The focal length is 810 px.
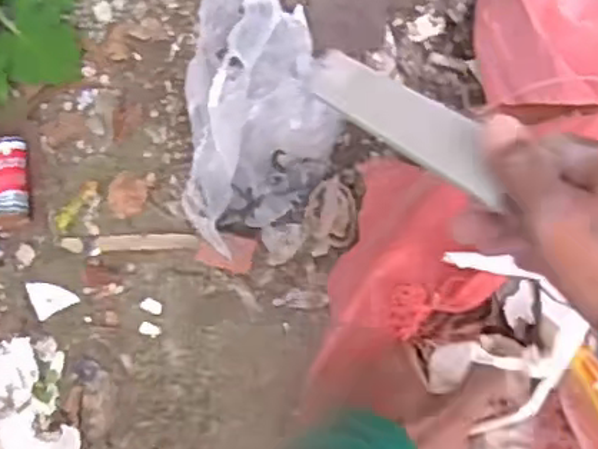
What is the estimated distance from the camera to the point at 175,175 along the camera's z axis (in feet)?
4.111

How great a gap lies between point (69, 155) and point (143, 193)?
14.0 centimetres

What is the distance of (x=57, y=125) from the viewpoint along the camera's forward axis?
127.2 centimetres

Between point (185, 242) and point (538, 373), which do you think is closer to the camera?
point (538, 373)

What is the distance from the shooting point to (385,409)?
21.00 inches

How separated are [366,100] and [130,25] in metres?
0.835

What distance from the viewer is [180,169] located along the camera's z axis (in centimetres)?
125.2

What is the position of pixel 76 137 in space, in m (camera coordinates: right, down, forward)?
(-0.356, -0.138, 1.273)

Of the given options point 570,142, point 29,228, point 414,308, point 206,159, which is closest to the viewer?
point 570,142

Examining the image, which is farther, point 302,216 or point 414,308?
point 302,216

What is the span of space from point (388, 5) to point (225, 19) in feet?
0.785

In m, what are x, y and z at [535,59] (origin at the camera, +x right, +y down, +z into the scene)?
(0.280, -0.196, 0.961)

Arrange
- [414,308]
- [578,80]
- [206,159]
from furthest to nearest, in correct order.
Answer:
[206,159], [578,80], [414,308]

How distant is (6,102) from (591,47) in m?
0.873

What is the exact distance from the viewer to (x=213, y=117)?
3.677 feet

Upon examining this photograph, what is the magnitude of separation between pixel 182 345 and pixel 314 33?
52.2 centimetres

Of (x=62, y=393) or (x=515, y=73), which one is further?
(x=62, y=393)

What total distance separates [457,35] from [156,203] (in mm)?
518

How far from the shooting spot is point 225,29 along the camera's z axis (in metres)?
1.152

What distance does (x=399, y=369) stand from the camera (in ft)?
1.809

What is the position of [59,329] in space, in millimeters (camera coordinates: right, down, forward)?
(-385, 168, 1291)

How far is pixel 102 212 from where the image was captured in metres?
1.258

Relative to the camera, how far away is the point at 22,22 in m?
1.132
